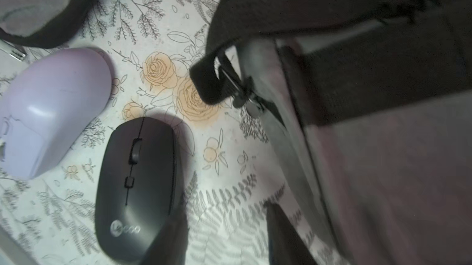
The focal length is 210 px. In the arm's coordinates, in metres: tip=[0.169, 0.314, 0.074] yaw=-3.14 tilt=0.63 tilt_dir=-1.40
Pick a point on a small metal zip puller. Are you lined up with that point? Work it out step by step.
Small metal zip puller: pixel (12, 53)
Where the gripper would land, going straight down: (237, 188)
Offset right in the image ≈ -0.211 m
Offset up in the image ≈ 0.106 m
Image right, in the arm's axes = (cos(yaw), sin(yaw)) = (cos(-3.14), sin(-3.14)) = (-1.000, -0.002)
Image up, in the arm's axes = (-sin(yaw), cos(yaw)) = (0.002, -1.000)
Move = offset right × image right + offset up × image up = -0.211 × (-1.000, -0.002) + 0.106 × (0.002, -1.000) = (0.211, -0.106) m
New position = tip + move = (0.169, 0.314) + (0.211, -0.106) = (0.380, 0.208) m
Length of the move = √(0.211² + (-0.106)²) = 0.236 m
Lined up (within 0.02 m)? 0.236 ≥ 0.02, so no
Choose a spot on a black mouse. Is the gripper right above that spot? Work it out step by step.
Black mouse: pixel (135, 202)
Where the gripper would land, going straight down: (237, 188)
Offset right in the image ≈ -0.065 m
Offset up in the image ≈ -0.004 m
Image right, in the arm's axes = (cos(yaw), sin(yaw)) = (cos(-3.14), sin(-3.14)) = (-1.000, -0.002)
Image up, in the arm's axes = (-sin(yaw), cos(yaw)) = (0.002, -1.000)
Move = offset right × image right + offset up × image up = -0.065 × (-1.000, -0.002) + (-0.004) × (0.002, -1.000) = (0.065, 0.004) m
New position = tip + move = (0.169, 0.314) + (0.065, 0.004) = (0.234, 0.318) m
Length of the move = √(0.065² + 0.004²) = 0.065 m
Lined up (within 0.02 m)? 0.065 ≥ 0.02, so no
